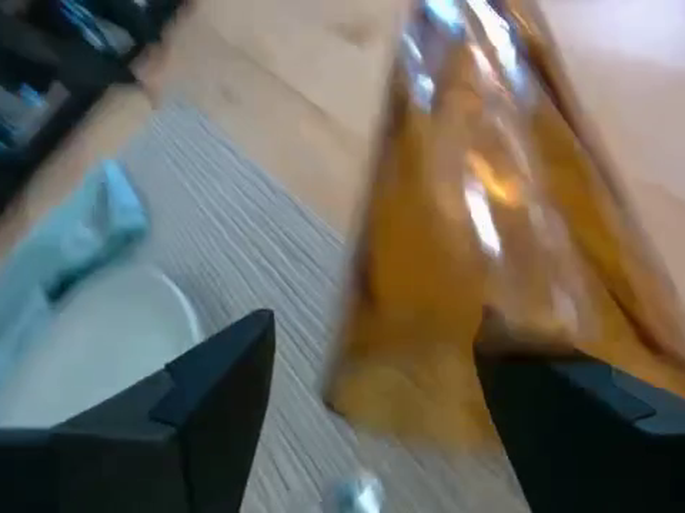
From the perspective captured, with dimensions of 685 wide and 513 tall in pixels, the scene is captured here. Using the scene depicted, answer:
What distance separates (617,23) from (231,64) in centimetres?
34.9

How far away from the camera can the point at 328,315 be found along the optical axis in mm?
239

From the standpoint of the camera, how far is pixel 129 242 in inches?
14.54

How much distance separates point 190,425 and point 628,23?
27.1cm

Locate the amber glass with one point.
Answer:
(461,328)

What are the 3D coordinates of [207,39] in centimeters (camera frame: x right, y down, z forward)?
(-15.6, -25.1, 53.3)

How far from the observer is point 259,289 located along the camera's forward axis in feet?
0.931

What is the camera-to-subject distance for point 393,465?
183 mm

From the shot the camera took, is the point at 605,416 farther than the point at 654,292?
No

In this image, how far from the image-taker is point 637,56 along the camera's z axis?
21.3 cm

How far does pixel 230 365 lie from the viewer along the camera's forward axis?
0.247 feet

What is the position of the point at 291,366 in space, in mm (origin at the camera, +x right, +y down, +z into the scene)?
(-26, 57, 238)

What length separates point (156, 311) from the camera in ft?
1.005

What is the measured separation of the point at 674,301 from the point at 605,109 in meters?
0.099

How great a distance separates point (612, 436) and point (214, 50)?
535 millimetres

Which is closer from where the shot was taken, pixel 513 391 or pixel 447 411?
pixel 513 391

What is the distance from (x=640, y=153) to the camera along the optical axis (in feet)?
0.620

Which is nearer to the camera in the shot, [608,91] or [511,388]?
[511,388]
